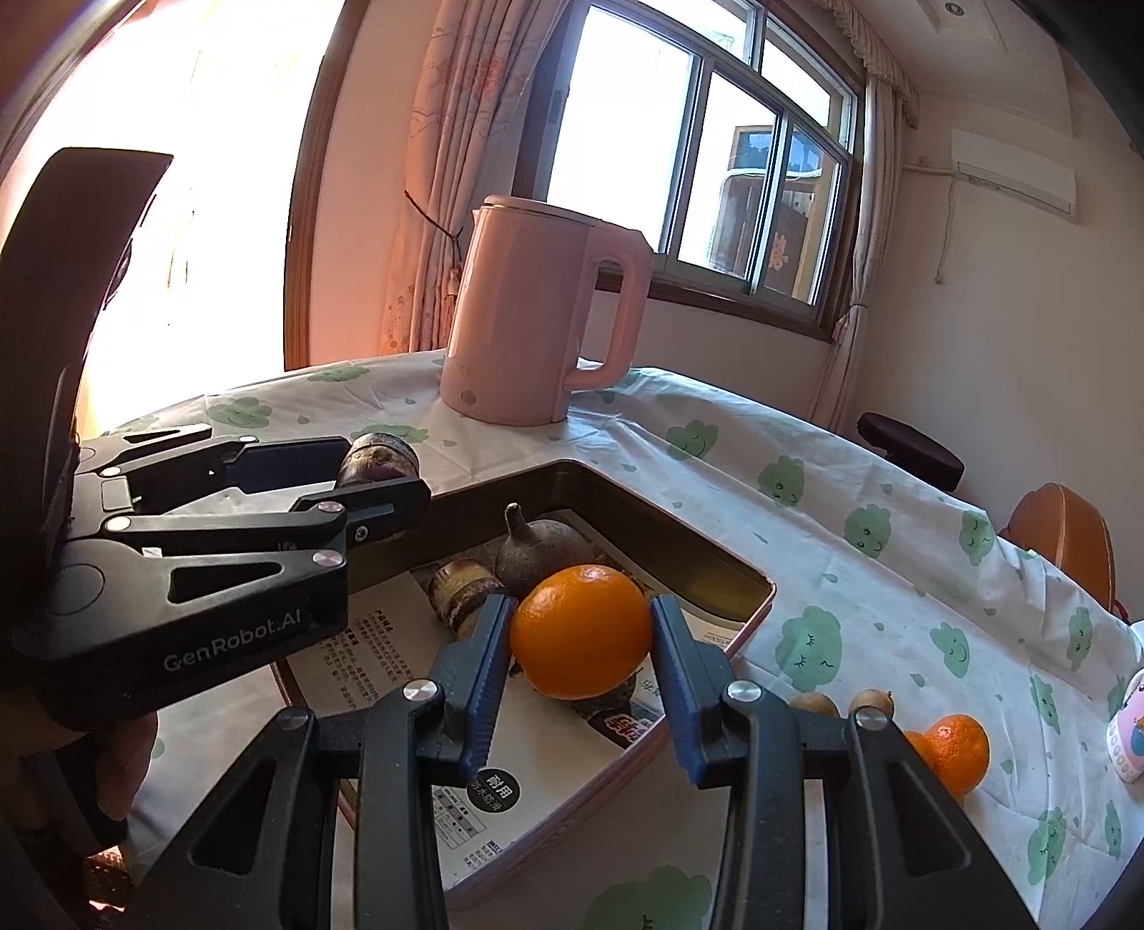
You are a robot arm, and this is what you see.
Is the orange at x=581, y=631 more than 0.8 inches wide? yep
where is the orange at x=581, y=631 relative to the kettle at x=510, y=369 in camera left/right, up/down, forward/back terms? 2.5 inches right, 5.8 inches down, 11.3 inches back
